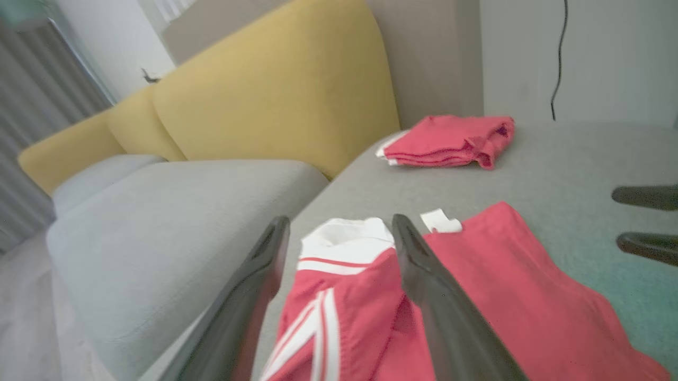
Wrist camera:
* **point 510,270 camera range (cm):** 19.8
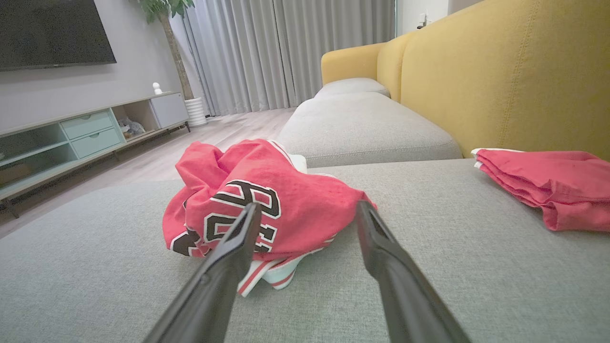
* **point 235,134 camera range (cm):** 250.3
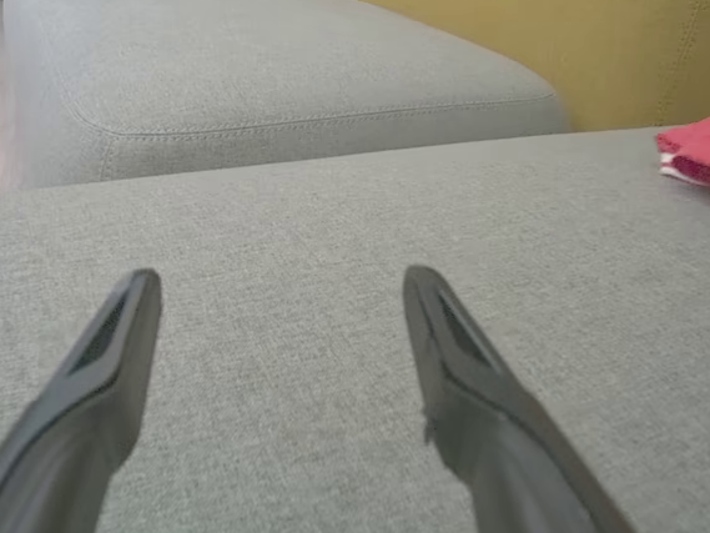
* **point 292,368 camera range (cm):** 18.5
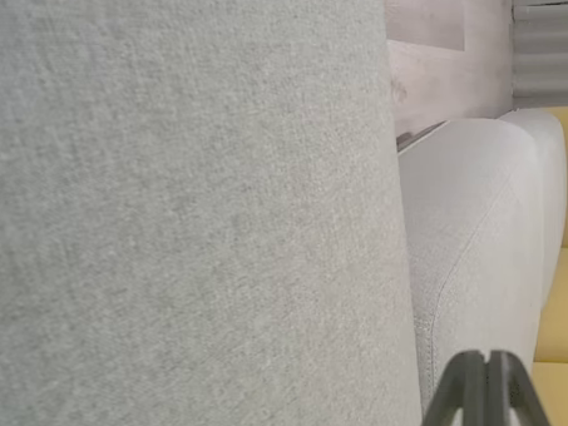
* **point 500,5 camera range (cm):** 297.4
